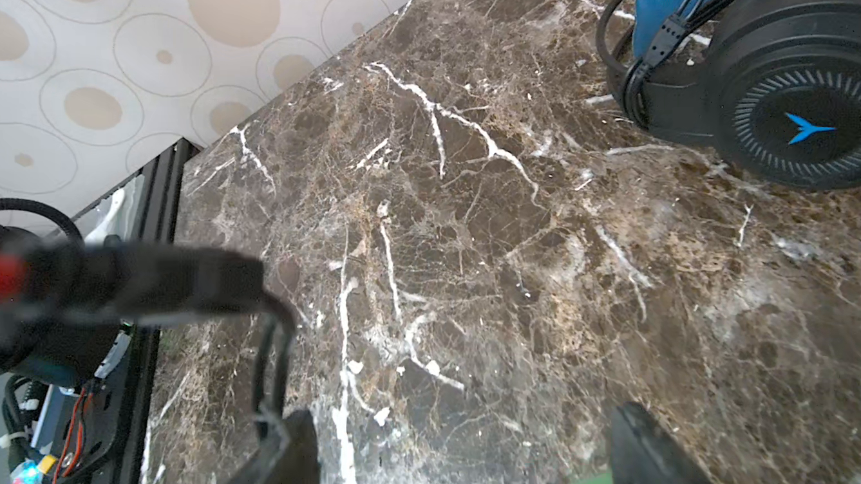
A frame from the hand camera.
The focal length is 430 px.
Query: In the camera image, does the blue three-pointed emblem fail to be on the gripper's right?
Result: no
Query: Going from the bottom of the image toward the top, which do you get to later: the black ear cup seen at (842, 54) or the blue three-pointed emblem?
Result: the black ear cup
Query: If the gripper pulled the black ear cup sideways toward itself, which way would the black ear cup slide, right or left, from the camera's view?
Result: left
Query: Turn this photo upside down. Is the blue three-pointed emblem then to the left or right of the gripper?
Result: left
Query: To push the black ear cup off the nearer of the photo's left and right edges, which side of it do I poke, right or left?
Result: left
